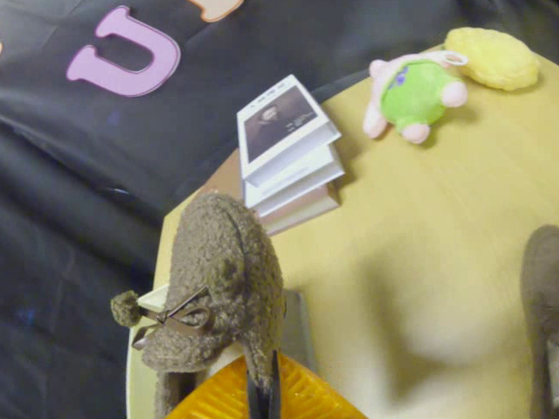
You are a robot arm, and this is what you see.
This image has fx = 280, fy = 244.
Q: Which is nearest the camera out of the pale wooden table near (x=442, y=271) and the point at (x=422, y=369)? Reply in plain English.
A: Comparing the pale wooden table near (x=442, y=271) and the point at (x=422, y=369), the smaller distance from the camera belongs to the point at (x=422, y=369).
Q: How far does the green plush toy lie from the point of view of this shot? Report lengths in centimetres. Reply in plain English.
A: By my estimate, the green plush toy is 33.6 centimeters from the camera.
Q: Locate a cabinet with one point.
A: I don't see the cabinet anywhere in the frame.
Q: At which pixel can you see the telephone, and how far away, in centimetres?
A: No telephone in view, so I can't say.
